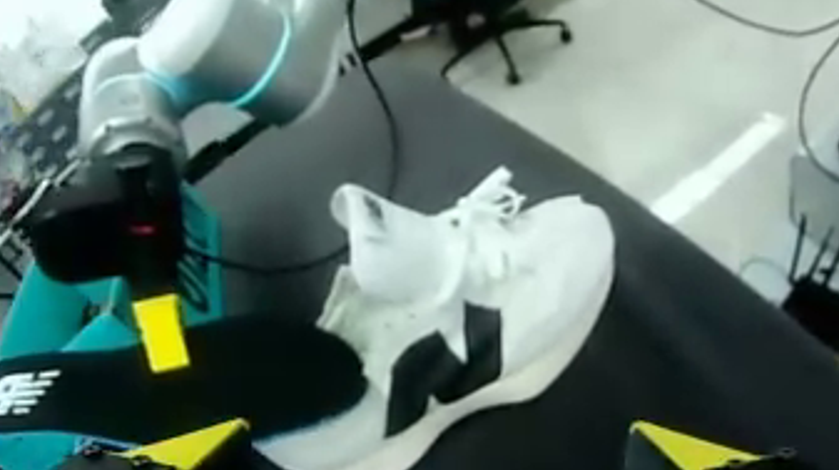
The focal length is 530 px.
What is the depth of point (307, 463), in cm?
30.8
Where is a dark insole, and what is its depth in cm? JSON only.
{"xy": [282, 376], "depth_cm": 26.0}
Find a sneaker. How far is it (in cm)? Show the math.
Pixel: (466, 309)
Opposite edges: (325, 310), (557, 379)
Apparent size = √((557 − 325)² + (379 − 310)²) = 242 px
Actual size ≈ 16.1 cm
Distance from the camera = focal length × actual size / apparent size = 530 × 16.1 / 242 = 35.3 cm
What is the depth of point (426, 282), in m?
0.310
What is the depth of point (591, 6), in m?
2.545
